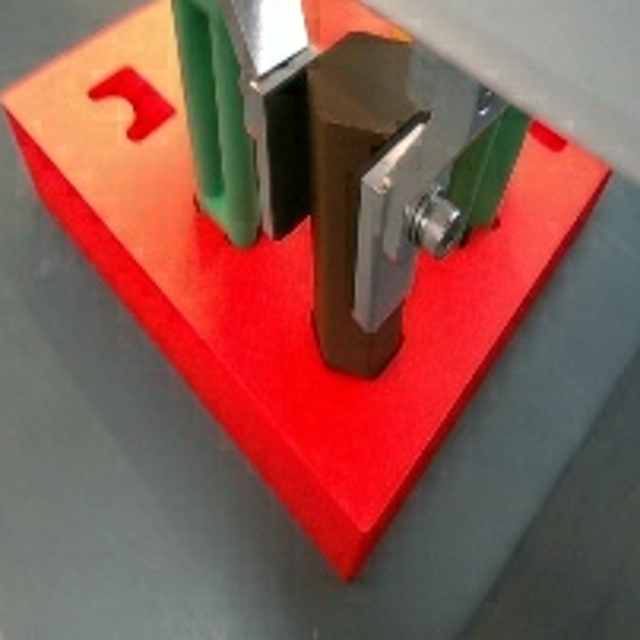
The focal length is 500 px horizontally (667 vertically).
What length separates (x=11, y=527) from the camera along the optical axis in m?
0.19

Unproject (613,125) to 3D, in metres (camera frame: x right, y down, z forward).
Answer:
(0.037, -0.018, 0.063)

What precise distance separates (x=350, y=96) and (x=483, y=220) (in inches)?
3.82

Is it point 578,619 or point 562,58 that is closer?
point 562,58

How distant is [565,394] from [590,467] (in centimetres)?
3.8

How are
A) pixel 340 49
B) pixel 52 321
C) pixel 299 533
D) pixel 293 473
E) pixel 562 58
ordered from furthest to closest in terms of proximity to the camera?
1. pixel 52 321
2. pixel 299 533
3. pixel 293 473
4. pixel 340 49
5. pixel 562 58

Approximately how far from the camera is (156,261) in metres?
0.19

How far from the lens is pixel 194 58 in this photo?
0.17m

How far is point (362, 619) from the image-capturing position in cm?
18.7

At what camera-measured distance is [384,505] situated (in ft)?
0.51

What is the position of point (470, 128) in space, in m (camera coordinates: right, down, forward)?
(0.030, -0.028, 0.099)

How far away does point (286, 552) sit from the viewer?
0.644 feet

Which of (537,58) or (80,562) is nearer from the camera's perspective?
(537,58)

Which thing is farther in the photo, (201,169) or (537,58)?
(201,169)

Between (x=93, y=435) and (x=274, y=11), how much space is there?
0.507 ft

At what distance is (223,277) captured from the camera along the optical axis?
19.3 centimetres

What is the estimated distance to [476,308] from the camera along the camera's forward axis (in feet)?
0.64

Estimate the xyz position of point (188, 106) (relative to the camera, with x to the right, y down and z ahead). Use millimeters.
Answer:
(-47, -58, 179)

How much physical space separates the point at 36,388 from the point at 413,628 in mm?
182

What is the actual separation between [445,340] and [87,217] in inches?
6.23

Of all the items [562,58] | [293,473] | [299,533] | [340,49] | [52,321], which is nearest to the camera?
[562,58]

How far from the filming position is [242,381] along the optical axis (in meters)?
0.17

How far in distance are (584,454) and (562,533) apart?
0.04 meters
